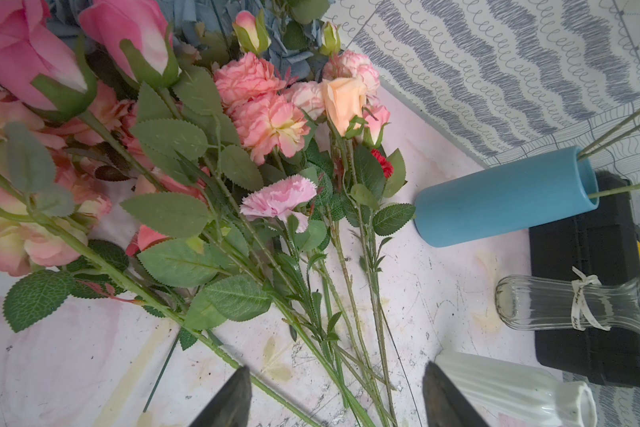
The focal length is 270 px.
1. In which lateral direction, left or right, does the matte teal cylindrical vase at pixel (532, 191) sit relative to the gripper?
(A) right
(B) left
(A) right
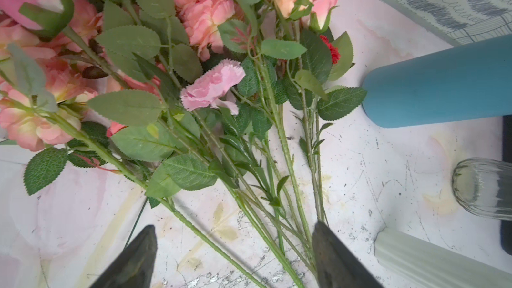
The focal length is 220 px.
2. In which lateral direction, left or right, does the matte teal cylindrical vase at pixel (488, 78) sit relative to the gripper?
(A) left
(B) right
(B) right
